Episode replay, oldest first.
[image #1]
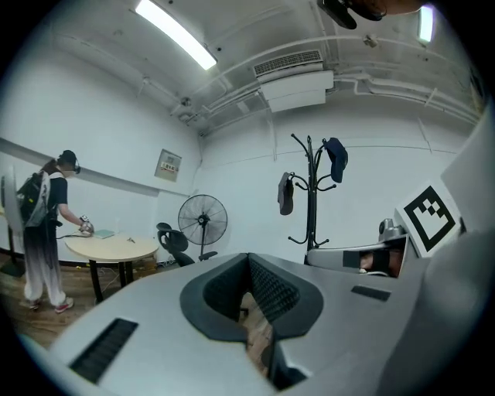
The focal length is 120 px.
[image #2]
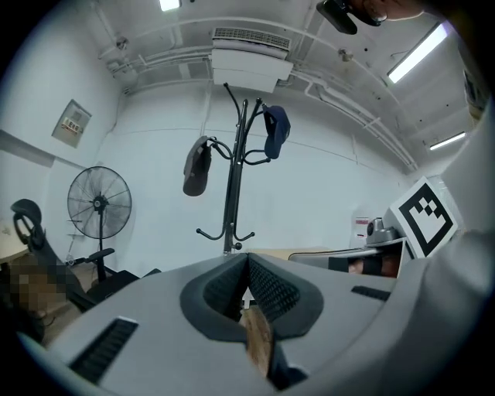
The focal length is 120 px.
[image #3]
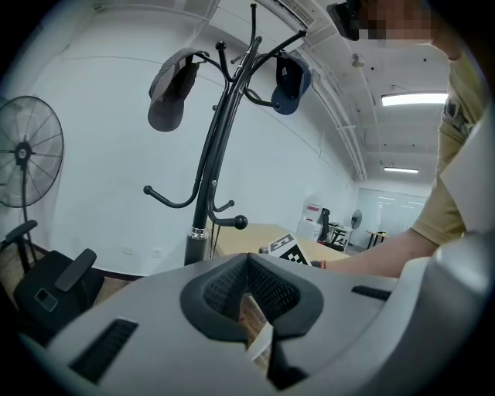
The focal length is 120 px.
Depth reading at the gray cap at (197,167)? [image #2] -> 0.55 m.
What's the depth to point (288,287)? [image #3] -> Maybe 0.06 m.
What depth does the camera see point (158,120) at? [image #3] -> I'd say 0.23 m.
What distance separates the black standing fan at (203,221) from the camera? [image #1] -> The depth is 1.81 m.
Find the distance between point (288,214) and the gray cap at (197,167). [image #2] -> My estimate is 1.33 m.
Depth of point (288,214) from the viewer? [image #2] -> Point (288,214) sits about 1.53 m away.
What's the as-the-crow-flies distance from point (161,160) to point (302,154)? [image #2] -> Around 2.07 m.
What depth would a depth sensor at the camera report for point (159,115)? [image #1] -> The depth is 1.75 m.
